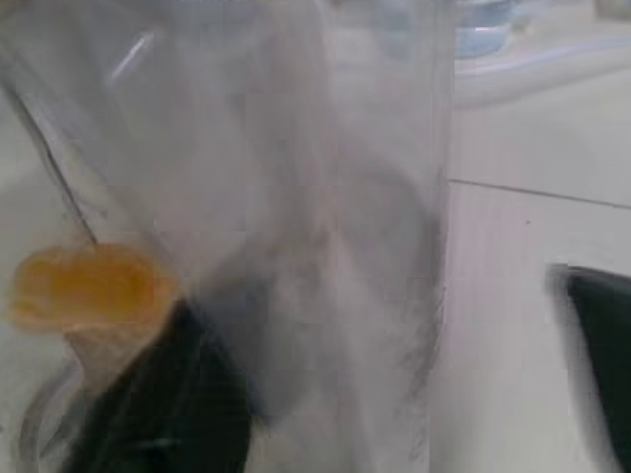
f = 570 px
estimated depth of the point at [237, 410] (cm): 7.6
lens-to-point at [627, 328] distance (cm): 7.5
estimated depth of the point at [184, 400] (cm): 6.3
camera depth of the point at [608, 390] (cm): 8.1
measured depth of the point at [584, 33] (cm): 39.4
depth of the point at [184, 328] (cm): 7.2
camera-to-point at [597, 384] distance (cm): 8.4
